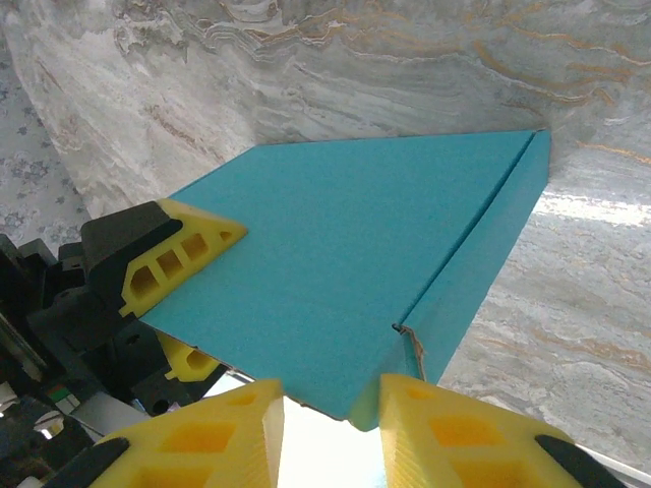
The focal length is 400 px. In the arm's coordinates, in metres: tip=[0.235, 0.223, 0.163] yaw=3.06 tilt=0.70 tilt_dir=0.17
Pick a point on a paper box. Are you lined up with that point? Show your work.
Paper box: pixel (346, 254)
Spot straight below the gripper: (331, 394)
Gap right in the image ≈ -0.029 m (measured parallel to the ground, though from here the point appears right of the landing spot)
Gap up in the image ≈ 0.002 m
Image right, in the arm's axes = (cos(yaw), sin(yaw)) = (cos(3.06), sin(3.06)) = (-0.997, 0.082)
Image up, in the arm's axes = (-sin(yaw), cos(yaw)) = (-0.082, -0.997)
Move = gap right * image right + gap up * image up = -0.029 * (-0.997, 0.082) + 0.002 * (-0.082, -0.997) = (0.029, -0.004) m
Target = tip + move = (0.235, 0.223) + (0.029, -0.004) = (0.264, 0.219) m
Distance to move = sqrt(0.029^2 + (-0.004)^2) = 0.029 m
Lined up (within 0.02 m)? 0.029 >= 0.02, so no
